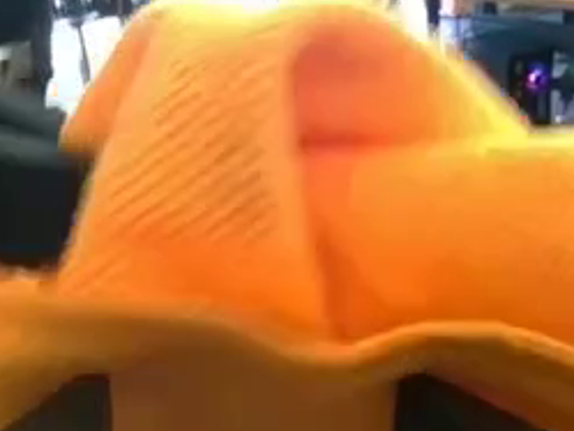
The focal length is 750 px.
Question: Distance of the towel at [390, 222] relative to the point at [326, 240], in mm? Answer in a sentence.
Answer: A straight line from the point at [326, 240] to the towel at [390, 222] would be 9 millimetres long.

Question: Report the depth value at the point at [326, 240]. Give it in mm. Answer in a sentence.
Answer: From the lens, the point at [326, 240] is about 102 millimetres away.

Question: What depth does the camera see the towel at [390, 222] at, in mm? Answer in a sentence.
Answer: The distance between the lens and the towel at [390, 222] is 101 millimetres.

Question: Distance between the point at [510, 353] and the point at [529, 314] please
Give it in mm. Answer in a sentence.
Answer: The point at [510, 353] and the point at [529, 314] sit about 7 millimetres from each other.

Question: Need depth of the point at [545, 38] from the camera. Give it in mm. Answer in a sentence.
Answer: The distance between the lens and the point at [545, 38] is 3251 millimetres.

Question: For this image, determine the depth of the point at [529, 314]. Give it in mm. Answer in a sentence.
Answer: Relative to the camera, the point at [529, 314] sits at a depth of 95 millimetres.

